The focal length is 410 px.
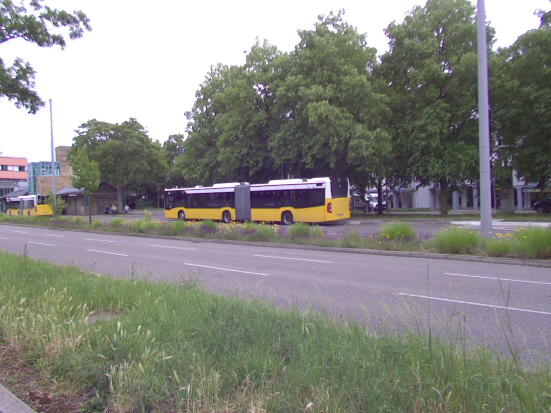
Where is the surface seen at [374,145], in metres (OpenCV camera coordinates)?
(6.27, -3.76, 27.20)

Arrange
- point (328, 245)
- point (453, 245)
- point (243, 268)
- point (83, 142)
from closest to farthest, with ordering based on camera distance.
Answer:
point (243, 268), point (453, 245), point (328, 245), point (83, 142)

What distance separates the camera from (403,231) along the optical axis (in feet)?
49.3

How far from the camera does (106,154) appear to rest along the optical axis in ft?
175

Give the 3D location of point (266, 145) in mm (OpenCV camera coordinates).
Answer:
(-793, -4892, 34033)

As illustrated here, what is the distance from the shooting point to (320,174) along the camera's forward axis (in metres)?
32.8

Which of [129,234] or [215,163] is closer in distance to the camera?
[129,234]

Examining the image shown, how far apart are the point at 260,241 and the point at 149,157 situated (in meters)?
41.5

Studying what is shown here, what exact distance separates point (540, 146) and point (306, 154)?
1532 cm

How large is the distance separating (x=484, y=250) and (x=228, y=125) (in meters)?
24.5

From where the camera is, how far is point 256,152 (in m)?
34.7

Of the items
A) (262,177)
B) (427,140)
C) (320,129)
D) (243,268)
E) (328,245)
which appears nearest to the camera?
(243,268)

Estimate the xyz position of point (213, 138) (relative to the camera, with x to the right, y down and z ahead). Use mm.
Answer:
(-6152, -6525, 40249)

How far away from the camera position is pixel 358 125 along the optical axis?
92.7 ft

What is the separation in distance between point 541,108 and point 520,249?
1875 cm

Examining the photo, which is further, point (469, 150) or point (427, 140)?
point (427, 140)

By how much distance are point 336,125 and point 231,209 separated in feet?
32.9

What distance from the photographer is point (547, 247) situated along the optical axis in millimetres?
12080

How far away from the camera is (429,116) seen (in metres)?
28.7

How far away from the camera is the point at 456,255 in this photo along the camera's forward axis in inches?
510

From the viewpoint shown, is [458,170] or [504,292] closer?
[504,292]

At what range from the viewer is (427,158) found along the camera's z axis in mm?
28818

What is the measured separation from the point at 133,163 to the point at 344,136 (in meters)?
33.8
